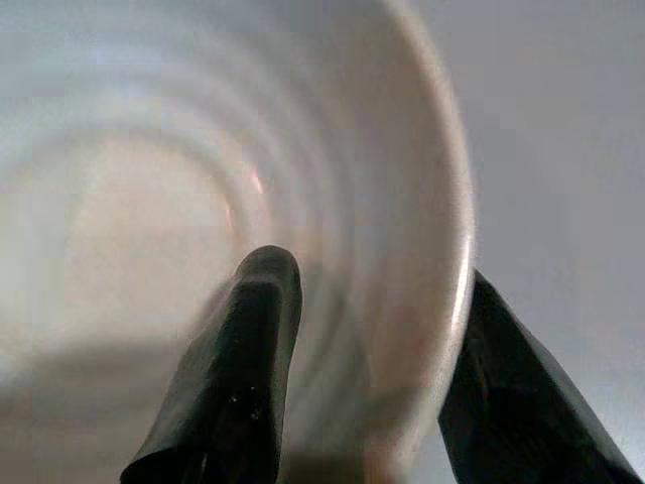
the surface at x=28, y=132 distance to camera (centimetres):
12
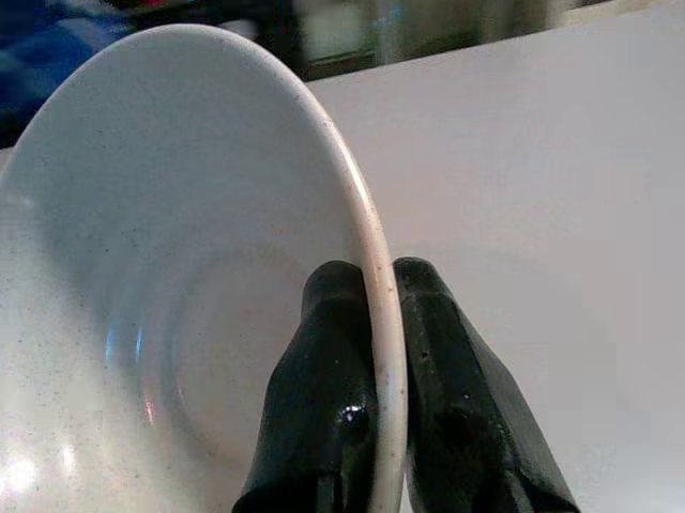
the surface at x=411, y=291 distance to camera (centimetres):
7
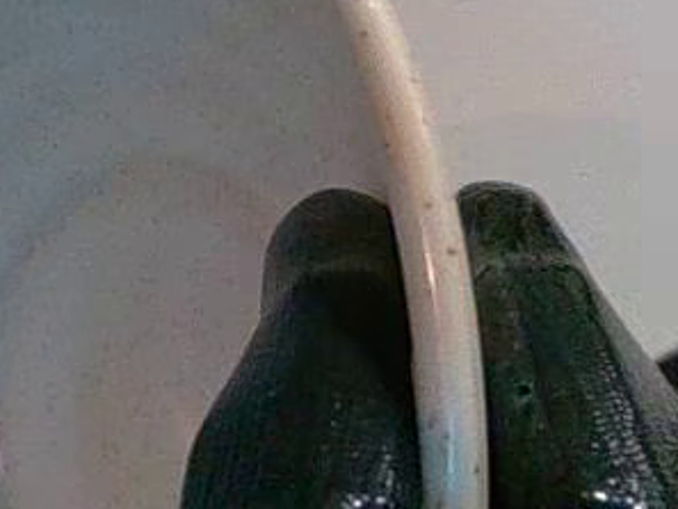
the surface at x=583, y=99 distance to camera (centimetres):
27
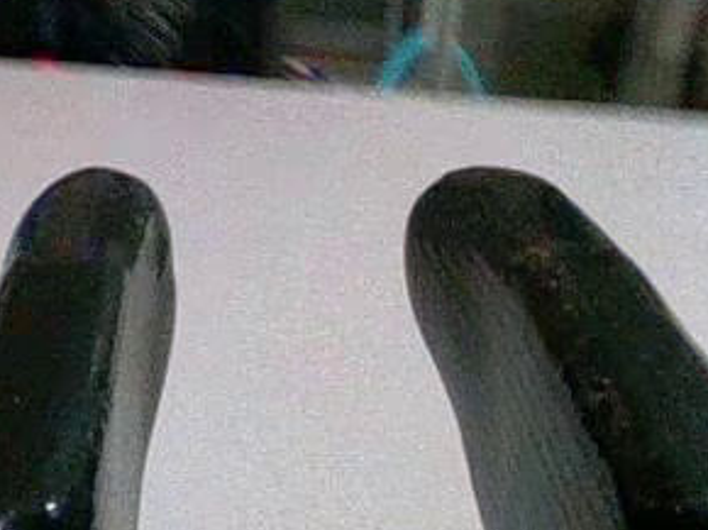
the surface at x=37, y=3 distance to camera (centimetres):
89
